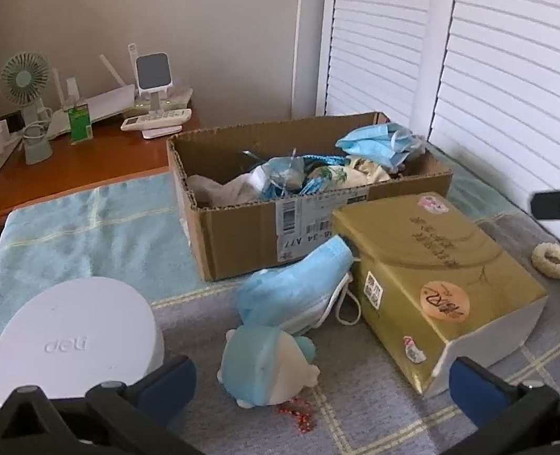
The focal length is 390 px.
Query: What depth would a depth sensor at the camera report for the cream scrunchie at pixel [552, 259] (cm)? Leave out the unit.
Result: 30.6
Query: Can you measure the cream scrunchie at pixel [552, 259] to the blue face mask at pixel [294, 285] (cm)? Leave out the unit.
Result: 25.8
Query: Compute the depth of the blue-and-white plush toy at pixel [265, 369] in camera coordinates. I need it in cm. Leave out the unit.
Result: 19.4
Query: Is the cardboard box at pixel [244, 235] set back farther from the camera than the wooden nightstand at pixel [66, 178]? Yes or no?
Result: no
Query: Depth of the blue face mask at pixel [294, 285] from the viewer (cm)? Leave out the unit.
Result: 24.1
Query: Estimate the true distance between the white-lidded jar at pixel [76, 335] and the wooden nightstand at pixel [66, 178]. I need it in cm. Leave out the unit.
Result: 49.4
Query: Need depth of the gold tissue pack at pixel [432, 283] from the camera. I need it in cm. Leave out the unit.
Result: 20.9
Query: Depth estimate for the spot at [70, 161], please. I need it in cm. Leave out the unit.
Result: 62.5
